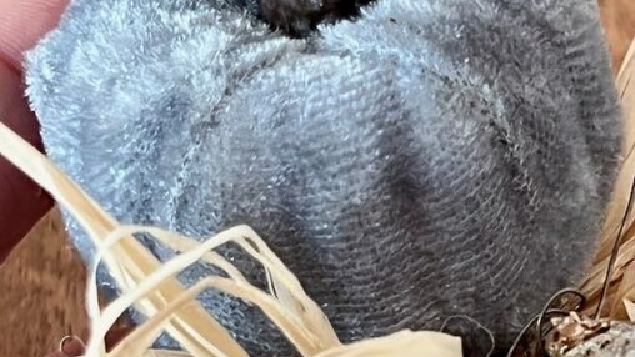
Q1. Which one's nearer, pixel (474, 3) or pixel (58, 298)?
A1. Pixel (474, 3) sits closer.

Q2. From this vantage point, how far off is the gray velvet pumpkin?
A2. The gray velvet pumpkin sits about 20.0 cm away.

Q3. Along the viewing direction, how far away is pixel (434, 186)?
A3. Depth: 20.3 cm.

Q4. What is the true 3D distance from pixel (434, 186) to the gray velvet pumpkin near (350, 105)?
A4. Around 1.3 cm, point to point.

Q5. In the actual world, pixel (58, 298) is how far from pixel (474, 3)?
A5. Somewhere around 10.5 cm.

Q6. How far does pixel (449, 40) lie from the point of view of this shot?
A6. Its depth is about 20.5 cm.

